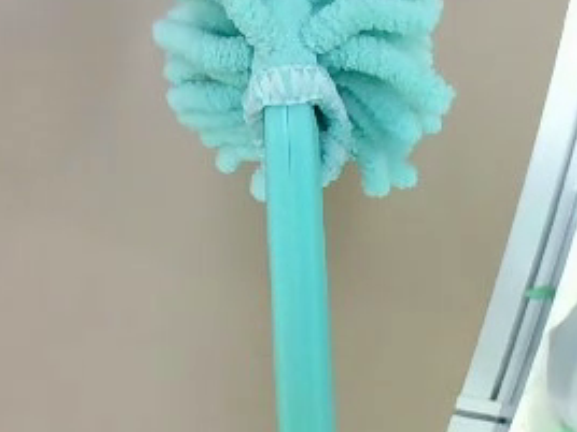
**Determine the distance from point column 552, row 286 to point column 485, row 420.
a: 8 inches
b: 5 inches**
b

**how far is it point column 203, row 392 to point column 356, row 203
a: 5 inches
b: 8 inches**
a

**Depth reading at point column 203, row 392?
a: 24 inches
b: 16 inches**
b

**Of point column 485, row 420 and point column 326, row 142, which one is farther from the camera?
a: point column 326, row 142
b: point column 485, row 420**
b

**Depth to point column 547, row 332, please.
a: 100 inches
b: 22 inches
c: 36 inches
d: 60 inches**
b

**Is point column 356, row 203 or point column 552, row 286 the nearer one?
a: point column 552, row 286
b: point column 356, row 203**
b

